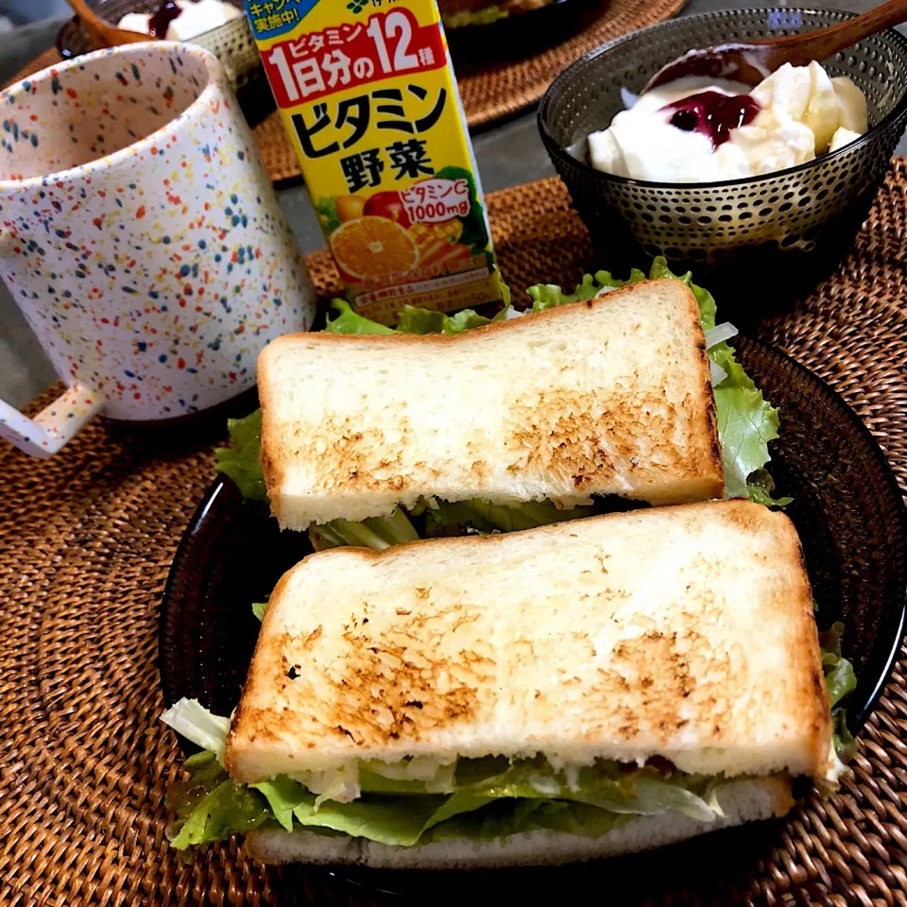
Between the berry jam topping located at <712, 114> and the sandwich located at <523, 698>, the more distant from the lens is the berry jam topping.
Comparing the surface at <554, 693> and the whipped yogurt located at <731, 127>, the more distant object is the whipped yogurt located at <731, 127>.
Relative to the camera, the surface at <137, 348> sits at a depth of 13.8 in.
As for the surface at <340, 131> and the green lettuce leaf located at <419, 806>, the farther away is the surface at <340, 131>.
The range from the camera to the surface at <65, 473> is 15.3 in.
